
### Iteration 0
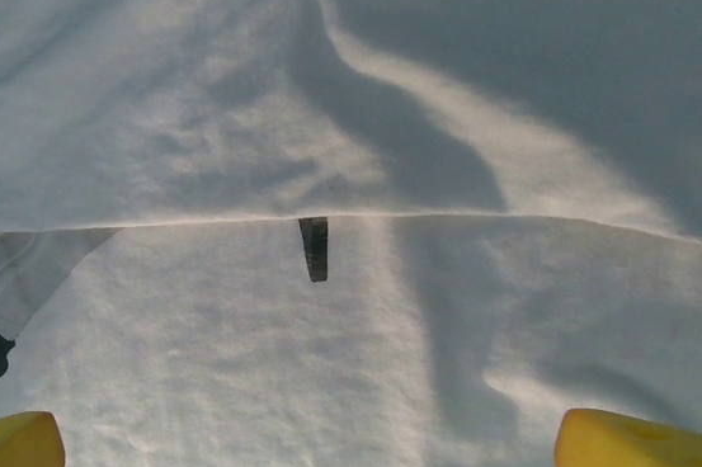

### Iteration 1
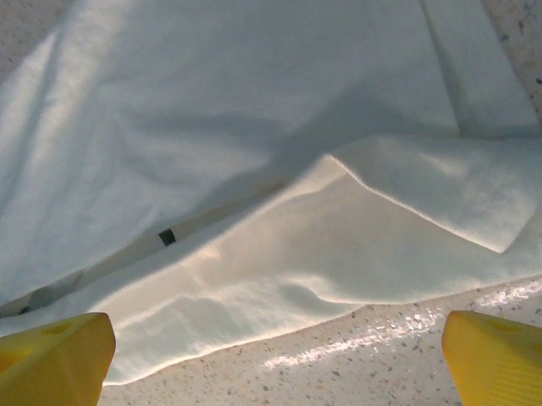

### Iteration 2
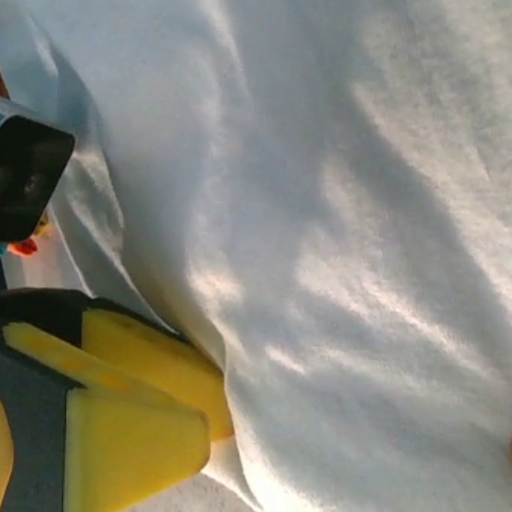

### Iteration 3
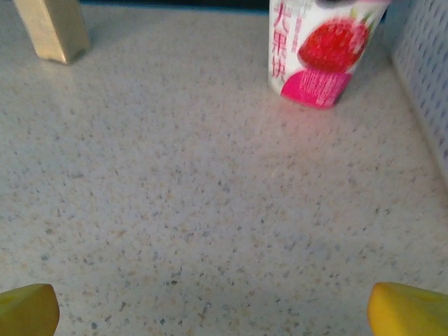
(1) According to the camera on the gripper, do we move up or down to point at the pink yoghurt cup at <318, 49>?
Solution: Looks like up.
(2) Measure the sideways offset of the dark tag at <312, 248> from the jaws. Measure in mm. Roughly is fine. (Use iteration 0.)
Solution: 3 millimeters to the right, more or less.
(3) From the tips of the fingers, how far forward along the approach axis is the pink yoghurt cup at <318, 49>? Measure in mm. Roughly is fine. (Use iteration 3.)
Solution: About 168 millimeters, forward only.
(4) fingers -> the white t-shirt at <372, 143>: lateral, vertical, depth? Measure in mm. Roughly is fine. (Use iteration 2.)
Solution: Approximately 20 millimeters to the right, 35 millimeters up and 35 millimeters forward.
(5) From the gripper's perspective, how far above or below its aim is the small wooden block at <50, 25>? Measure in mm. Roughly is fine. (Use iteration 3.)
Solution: 77 millimeters up.
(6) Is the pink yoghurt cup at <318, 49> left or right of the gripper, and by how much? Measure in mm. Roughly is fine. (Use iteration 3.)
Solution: 75 millimeters to the right, approximately.
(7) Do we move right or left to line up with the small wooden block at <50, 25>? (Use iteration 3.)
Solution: Confirmed: left.
